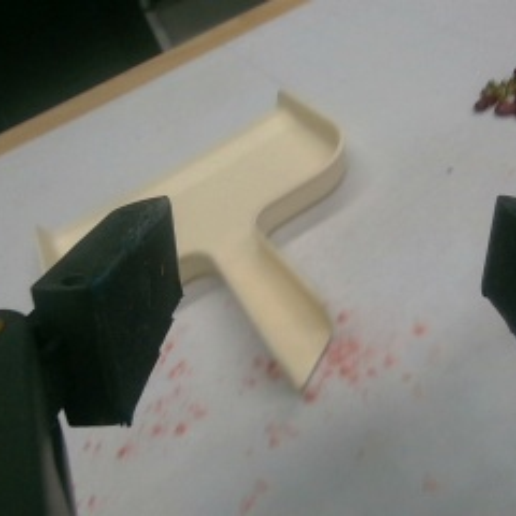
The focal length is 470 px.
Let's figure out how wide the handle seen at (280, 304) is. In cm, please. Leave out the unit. 2.9
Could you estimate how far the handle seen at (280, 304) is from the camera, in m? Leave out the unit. 0.212
